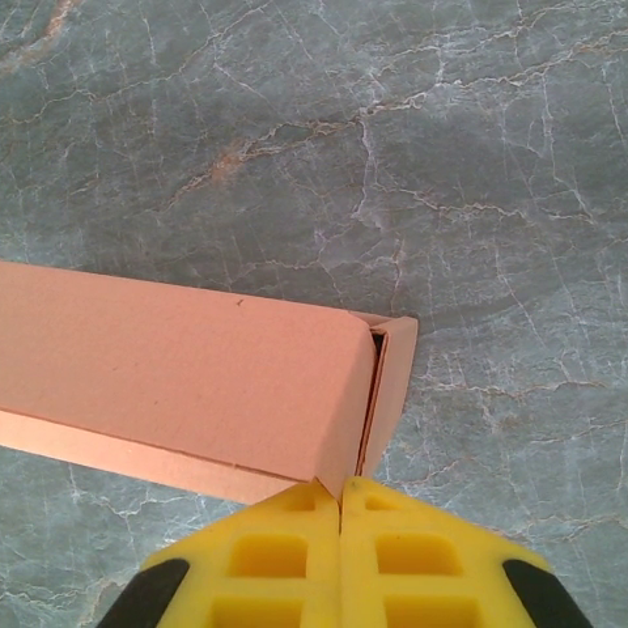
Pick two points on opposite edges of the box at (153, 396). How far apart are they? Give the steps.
True size ≈ 4.1 cm
Endpoints: (142, 478), (169, 285)
Apparent size = √((169 − 142)² + (478 − 285)²) = 195 px
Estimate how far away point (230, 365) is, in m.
0.099
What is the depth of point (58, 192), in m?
0.238
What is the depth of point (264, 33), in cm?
21.8
